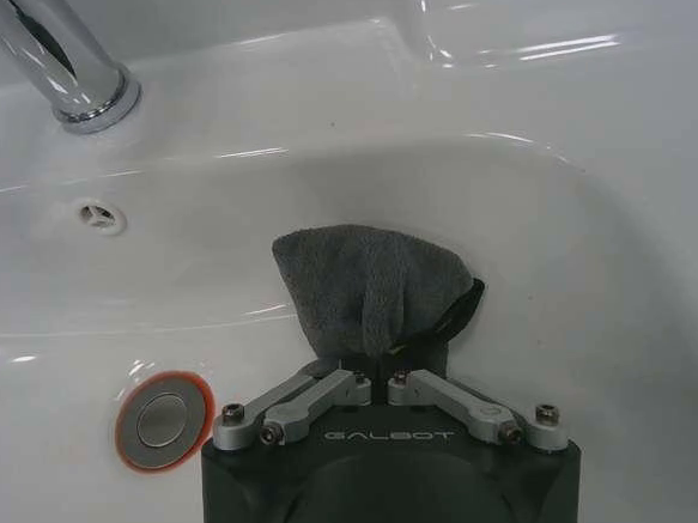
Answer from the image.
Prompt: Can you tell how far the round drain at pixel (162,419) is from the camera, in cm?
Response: 30.8

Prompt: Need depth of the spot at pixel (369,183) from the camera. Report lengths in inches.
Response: 9.6

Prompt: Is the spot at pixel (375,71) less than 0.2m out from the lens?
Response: no

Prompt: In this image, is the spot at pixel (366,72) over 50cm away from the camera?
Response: no

